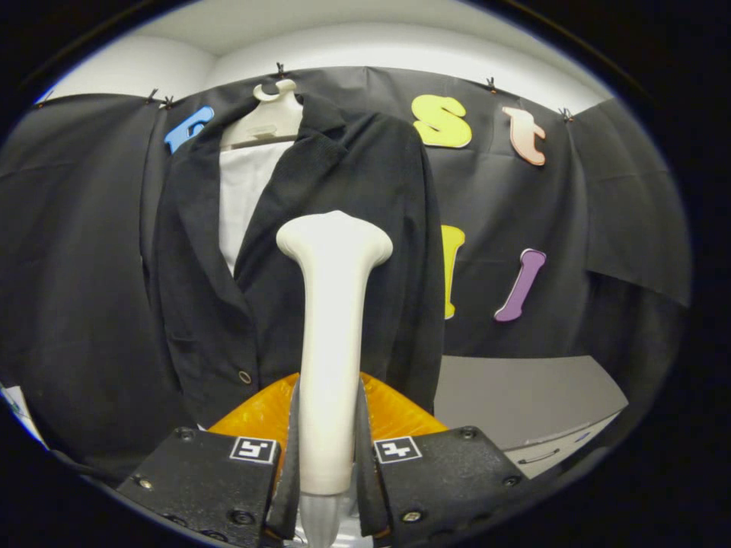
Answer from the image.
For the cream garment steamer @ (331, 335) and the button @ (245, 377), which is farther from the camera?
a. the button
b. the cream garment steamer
a. the button

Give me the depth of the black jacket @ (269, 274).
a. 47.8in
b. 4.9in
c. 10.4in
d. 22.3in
c. 10.4in

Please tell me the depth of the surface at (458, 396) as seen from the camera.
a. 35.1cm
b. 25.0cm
a. 35.1cm

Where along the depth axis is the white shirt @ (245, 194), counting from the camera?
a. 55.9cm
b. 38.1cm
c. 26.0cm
c. 26.0cm

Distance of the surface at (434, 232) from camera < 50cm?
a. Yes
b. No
a. Yes

